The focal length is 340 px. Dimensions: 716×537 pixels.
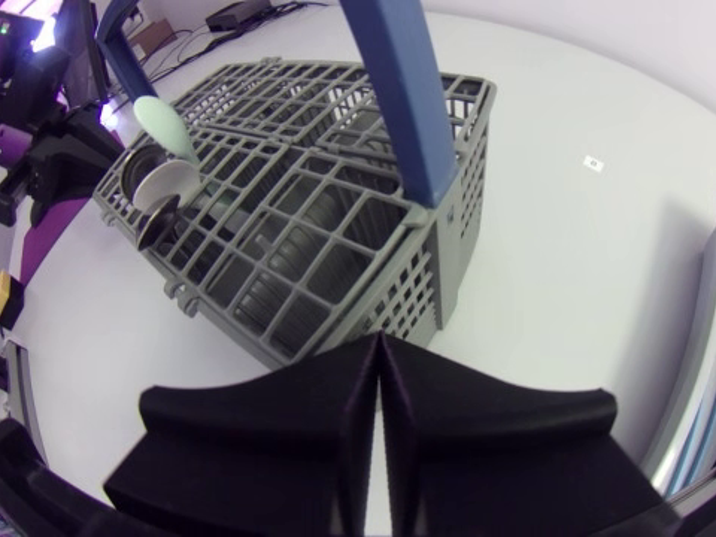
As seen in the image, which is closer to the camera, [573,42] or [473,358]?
[473,358]

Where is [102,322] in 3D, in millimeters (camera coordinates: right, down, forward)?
(-274, 61, 283)

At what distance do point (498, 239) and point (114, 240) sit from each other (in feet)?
1.40

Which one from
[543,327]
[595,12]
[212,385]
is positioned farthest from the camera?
[595,12]

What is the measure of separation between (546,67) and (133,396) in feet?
1.85

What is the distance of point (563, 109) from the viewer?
0.907 feet

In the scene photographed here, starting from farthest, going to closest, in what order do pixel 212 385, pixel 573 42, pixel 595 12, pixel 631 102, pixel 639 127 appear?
1. pixel 573 42
2. pixel 595 12
3. pixel 631 102
4. pixel 639 127
5. pixel 212 385

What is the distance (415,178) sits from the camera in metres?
0.10

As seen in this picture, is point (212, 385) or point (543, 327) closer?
point (543, 327)

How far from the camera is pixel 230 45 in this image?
0.65 m

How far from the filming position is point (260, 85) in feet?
0.59

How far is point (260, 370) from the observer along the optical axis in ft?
0.71

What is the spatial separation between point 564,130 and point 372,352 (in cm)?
30.1

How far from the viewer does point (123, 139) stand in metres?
0.53

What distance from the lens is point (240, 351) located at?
22.8cm

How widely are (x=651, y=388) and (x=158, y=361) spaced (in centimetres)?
35.9

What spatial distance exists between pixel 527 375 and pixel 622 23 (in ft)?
1.60

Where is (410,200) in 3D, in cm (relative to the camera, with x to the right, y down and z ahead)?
(1.8, -2.3, 11.1)

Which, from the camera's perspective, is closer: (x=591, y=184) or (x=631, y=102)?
(x=591, y=184)

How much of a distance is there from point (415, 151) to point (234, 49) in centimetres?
75.2

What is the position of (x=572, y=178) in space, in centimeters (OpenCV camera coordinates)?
(17.5, -7.3, 23.2)

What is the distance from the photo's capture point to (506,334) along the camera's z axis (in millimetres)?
189

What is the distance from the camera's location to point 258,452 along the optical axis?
39 millimetres
